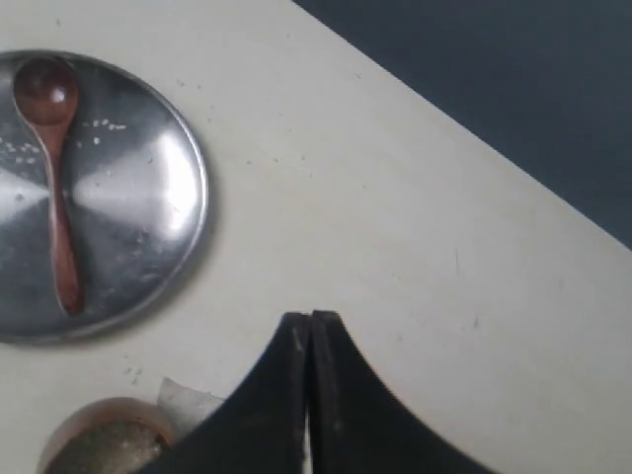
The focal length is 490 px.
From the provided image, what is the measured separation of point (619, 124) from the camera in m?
0.687

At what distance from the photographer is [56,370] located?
1.018 feet

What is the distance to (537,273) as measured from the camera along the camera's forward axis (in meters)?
0.492

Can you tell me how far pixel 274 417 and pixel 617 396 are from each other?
54.8 centimetres

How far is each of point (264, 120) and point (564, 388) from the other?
37.9 cm

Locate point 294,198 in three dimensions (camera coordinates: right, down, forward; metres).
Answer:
(-0.017, -0.015, 0.404)

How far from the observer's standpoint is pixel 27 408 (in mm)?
299

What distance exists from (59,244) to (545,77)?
0.625 m

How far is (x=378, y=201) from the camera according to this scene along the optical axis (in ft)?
1.434

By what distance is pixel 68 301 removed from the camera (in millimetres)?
316

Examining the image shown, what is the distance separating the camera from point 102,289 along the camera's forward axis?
326mm

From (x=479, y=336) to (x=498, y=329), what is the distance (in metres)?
0.024

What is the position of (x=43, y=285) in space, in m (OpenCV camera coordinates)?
(-0.173, 0.044, 0.315)

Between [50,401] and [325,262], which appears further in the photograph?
[325,262]

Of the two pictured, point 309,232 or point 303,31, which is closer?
point 309,232

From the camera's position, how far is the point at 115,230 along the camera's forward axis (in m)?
0.339

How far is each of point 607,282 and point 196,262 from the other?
0.439 m

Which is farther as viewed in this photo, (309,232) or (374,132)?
(374,132)

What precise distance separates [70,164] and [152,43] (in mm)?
119

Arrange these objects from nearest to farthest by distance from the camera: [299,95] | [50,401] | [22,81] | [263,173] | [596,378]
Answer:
[50,401]
[22,81]
[263,173]
[299,95]
[596,378]

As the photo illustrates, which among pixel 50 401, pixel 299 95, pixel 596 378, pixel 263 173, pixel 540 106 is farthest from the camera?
pixel 540 106

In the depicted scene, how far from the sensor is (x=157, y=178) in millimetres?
358

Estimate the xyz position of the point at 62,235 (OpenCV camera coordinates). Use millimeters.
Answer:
(-167, 12, 326)
